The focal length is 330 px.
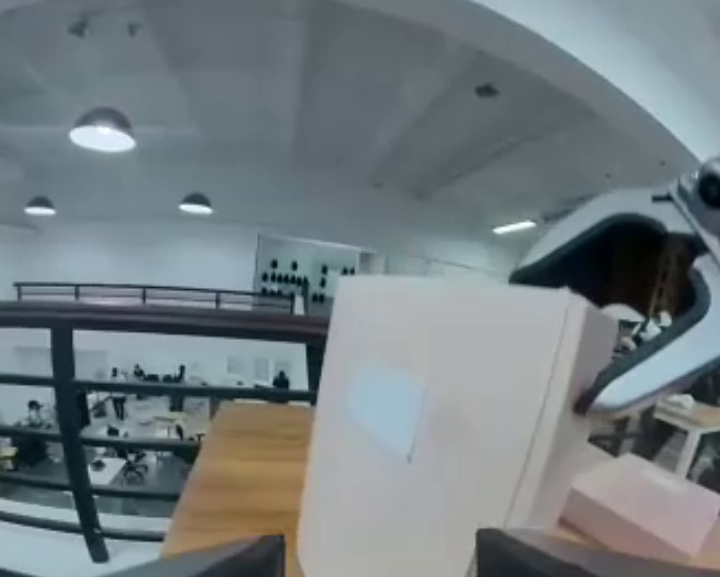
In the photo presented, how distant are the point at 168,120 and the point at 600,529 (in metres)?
5.89

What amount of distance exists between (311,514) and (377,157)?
595.0cm

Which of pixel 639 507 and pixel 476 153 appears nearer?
pixel 639 507

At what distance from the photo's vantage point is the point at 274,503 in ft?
1.32

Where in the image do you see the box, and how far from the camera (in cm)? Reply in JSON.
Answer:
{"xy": [430, 450], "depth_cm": 18.7}

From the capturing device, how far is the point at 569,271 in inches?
7.22

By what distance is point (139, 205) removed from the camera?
5.72 m

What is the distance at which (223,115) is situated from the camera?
458.5 cm

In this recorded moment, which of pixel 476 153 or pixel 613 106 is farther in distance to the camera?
pixel 476 153

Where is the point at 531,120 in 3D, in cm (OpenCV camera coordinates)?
(194.3, -205.6, 360.7)

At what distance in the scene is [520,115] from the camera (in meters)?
3.61

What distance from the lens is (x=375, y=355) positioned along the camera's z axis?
25.4 cm

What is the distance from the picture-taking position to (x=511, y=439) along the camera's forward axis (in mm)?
149

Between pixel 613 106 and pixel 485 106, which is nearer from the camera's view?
pixel 613 106

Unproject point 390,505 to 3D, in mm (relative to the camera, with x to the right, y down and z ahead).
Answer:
(21, 151, 199)

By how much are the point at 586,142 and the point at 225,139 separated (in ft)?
17.02

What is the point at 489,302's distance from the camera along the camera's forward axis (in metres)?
0.18

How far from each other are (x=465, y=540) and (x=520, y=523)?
0.04m
